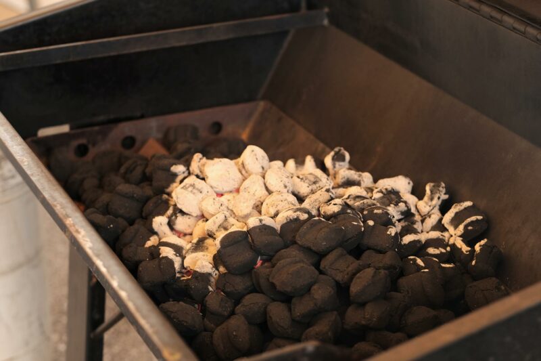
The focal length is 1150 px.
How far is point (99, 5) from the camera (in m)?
1.67
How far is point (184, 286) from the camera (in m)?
1.40
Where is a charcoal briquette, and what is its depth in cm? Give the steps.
Position in the image: (293, 276)
Opposite edges: (270, 276), (316, 277)
Size in pixels = sqrt((316 - 270)^2 + (277 - 276)^2) = 46 px
Physical size ≈ 5.3 cm
Depth = focal length * physical size / size in pixels = 1150 * 5.3 / 46 = 132.5 cm
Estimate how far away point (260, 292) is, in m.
1.36
